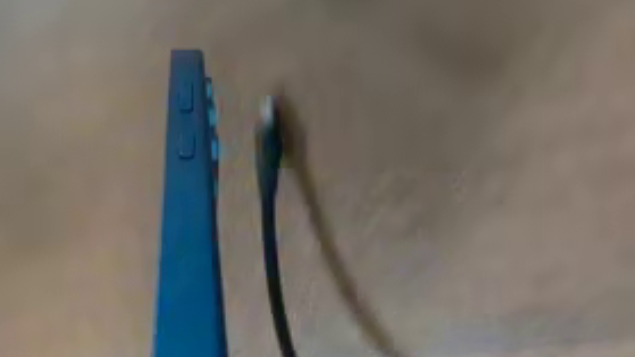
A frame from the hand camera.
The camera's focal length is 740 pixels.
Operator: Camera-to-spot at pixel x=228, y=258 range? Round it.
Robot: 28 cm
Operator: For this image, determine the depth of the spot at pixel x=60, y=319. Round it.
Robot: 37 cm
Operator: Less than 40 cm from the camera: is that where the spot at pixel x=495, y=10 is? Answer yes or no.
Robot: yes
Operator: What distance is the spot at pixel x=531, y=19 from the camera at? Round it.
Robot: 20 cm
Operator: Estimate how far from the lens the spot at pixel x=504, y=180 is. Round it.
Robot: 21 cm
